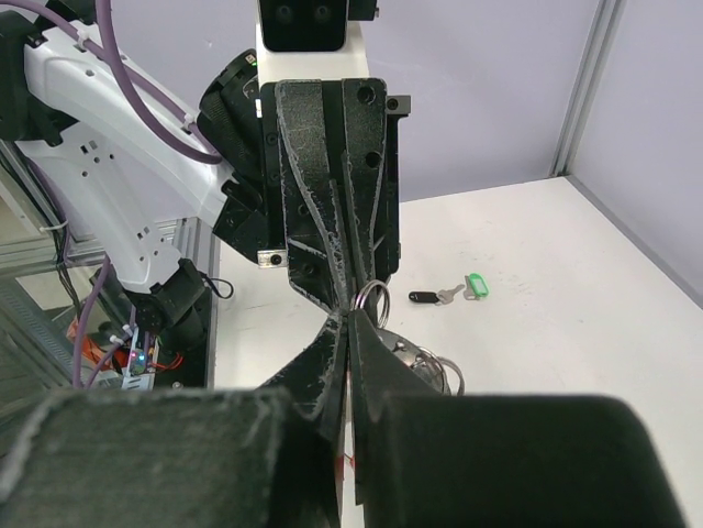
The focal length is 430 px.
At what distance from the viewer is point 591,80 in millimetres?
778

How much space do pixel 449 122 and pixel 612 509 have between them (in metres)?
0.849

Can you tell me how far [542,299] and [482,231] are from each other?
173mm

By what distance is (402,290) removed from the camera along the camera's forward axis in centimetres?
67.3

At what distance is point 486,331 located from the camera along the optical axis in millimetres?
608

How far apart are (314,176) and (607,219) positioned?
756 mm

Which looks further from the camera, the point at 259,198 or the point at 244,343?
the point at 244,343

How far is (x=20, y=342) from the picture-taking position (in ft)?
3.147

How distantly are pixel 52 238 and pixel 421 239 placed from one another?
68.0cm

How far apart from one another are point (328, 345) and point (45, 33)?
0.355m

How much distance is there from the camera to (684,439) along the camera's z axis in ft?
1.591

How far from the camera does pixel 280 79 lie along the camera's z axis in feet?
0.688

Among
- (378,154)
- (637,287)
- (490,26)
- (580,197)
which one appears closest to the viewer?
(378,154)

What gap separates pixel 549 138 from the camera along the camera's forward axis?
2.874 ft

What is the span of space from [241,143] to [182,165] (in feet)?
0.240

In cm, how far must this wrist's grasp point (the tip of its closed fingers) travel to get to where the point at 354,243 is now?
3.7

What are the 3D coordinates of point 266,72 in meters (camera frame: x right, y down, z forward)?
(-0.043, -0.096, 0.210)

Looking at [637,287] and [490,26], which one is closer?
[637,287]

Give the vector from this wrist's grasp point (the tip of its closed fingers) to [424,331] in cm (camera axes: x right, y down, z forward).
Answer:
(10.4, 7.5, 46.5)

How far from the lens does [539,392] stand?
1.761 feet

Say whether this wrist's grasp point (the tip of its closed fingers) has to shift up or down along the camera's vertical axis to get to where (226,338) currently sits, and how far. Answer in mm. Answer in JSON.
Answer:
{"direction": "down", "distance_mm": 87}

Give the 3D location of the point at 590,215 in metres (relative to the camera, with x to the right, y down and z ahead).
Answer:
(0.438, -0.096, 0.784)

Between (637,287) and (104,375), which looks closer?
(104,375)

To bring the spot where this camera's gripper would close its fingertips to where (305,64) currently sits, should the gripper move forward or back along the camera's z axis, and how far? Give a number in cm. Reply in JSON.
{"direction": "forward", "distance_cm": 6.4}

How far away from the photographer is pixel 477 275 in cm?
68.1

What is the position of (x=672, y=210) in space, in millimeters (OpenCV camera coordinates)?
(508, -89, 672)

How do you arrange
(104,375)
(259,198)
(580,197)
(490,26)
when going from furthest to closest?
(580,197)
(490,26)
(104,375)
(259,198)
